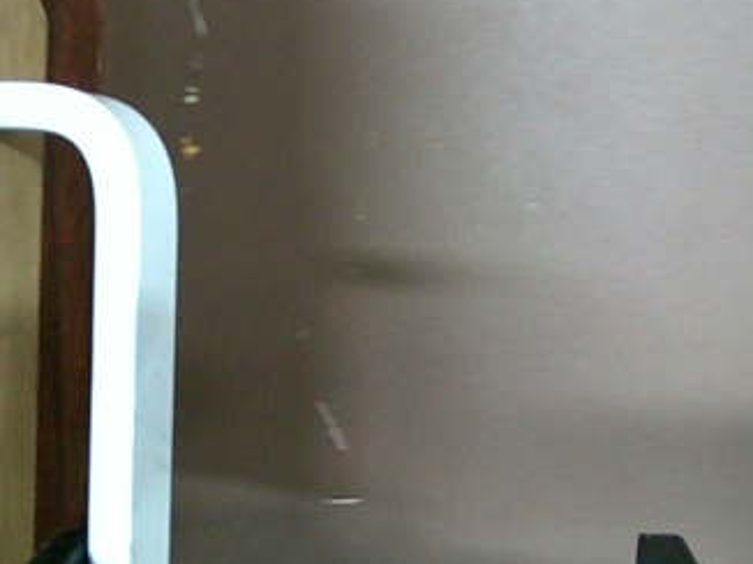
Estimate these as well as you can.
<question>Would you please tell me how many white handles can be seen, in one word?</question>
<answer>One</answer>
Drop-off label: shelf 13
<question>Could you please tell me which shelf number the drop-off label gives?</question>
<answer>Shelf 13</answer>
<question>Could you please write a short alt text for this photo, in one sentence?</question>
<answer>A curved white bar stands out against a brownish-grey, slightly marked surface.</answer>
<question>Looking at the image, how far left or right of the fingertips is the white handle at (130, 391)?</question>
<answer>36 mm to the left</answer>
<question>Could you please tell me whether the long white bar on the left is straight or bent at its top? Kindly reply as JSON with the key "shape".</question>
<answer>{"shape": "bent"}</answer>
